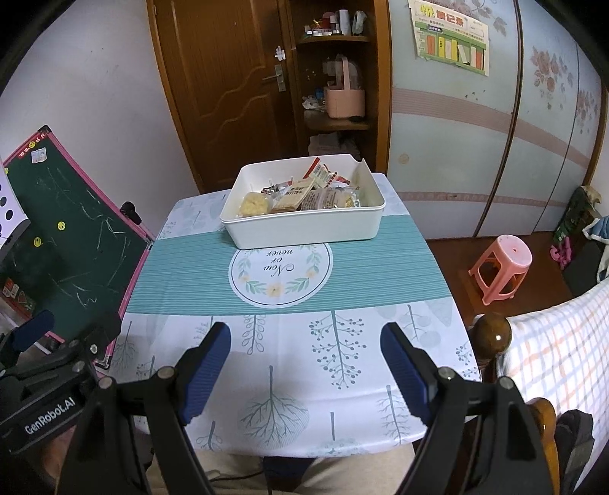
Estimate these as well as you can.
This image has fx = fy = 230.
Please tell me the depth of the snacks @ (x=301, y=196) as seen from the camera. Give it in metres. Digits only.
0.461
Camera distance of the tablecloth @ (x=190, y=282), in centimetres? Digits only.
43.2
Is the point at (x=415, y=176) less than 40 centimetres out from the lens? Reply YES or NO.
NO
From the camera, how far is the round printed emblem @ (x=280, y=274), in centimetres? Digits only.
42.3
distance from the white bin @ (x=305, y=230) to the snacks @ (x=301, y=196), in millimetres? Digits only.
81
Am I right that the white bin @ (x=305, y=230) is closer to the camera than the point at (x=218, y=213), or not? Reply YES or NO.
YES
